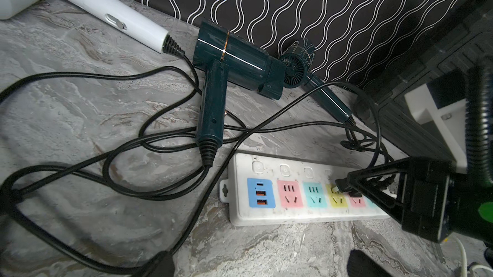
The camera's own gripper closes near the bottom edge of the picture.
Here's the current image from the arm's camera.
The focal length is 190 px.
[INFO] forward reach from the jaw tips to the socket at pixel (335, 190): 16.5 centimetres.
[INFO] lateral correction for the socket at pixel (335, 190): Right.
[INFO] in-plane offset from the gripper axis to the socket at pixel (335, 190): Right by 11.0 centimetres and down by 7.9 centimetres.
